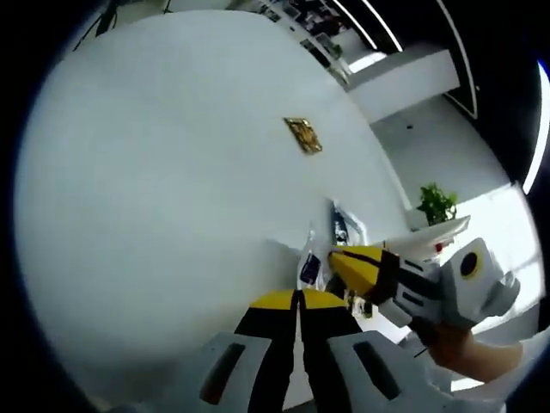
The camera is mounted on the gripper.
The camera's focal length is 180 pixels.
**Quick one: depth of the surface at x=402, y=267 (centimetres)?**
15.0 cm

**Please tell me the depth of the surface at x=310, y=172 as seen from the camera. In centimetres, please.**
22.7 cm

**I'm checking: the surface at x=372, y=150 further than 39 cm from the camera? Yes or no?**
yes

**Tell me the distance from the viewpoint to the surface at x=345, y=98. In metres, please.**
0.742 m

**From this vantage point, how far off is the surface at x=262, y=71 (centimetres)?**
23.2 cm

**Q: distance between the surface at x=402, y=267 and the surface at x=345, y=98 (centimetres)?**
86.4 cm

